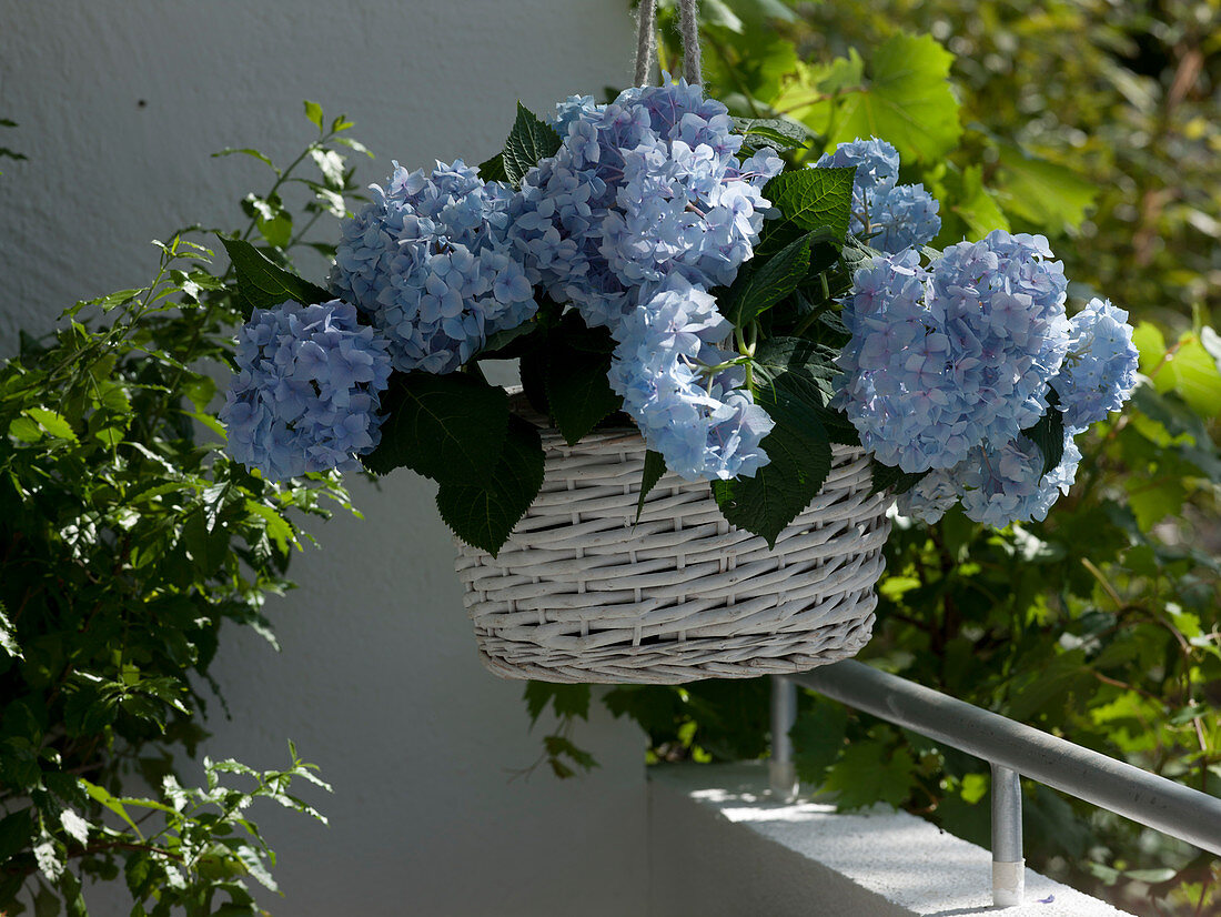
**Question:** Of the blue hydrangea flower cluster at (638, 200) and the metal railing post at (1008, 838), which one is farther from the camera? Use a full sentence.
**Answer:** Between the metal railing post at (1008, 838) and the blue hydrangea flower cluster at (638, 200), the more distant from the lens is the metal railing post.

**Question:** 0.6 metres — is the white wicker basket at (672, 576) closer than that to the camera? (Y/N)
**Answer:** N

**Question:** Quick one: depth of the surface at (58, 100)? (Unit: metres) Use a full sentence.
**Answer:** From where the picture was taken, the surface at (58, 100) is about 2.15 metres away.

